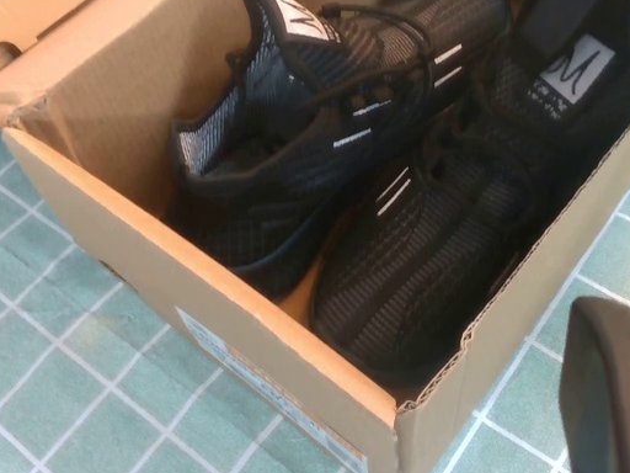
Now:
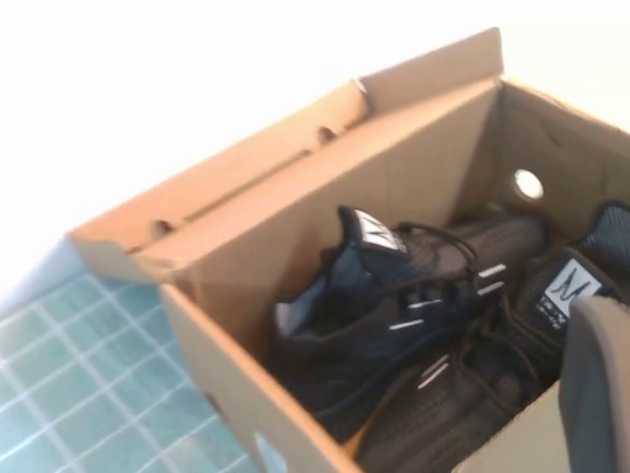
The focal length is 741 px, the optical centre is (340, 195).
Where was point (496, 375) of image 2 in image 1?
[478, 186]
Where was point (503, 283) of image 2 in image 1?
[464, 69]
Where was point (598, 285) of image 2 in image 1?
[610, 54]
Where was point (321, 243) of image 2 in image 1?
[225, 43]
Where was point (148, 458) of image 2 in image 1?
[41, 350]
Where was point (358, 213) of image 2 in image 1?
out of view
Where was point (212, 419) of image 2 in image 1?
[116, 288]
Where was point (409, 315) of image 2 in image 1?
[354, 126]
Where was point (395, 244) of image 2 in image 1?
[326, 33]
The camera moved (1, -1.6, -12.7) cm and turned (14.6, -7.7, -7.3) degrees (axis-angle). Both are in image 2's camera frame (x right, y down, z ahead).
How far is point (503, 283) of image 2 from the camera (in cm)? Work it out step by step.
Same point in image 1: (464, 69)
Lens distortion: small
Corrected for the turn = (464, 69) rotated by (-14.6, 7.7, 7.3) degrees = (572, 282)
Disparity in x = 572 - 503 = 69 px
Pixels from centre = 572 - 340 = 232 px
Depth = (focal length * move right - pixels from centre * move ahead) / disparity = (741 * 1 - 232 * (-12.7)) / 69 = (741 - (-2946.4)) / 69 = 3687.4 / 69 = 53.4 cm
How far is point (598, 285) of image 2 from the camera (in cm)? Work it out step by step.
Same point in image 1: (610, 54)
Lens distortion: small
Corrected for the turn = (610, 54) rotated by (-14.6, 7.7, 7.3) degrees = (731, 285)
Disparity in x = 731 - 598 = 133 px
Pixels from centre = 731 - 340 = 391 px
Depth = (focal length * move right - pixels from centre * move ahead) / disparity = (741 * 1 - 391 * (-12.7)) / 133 = (741 - (-4965.7)) / 133 = 5706.7 / 133 = 42.9 cm
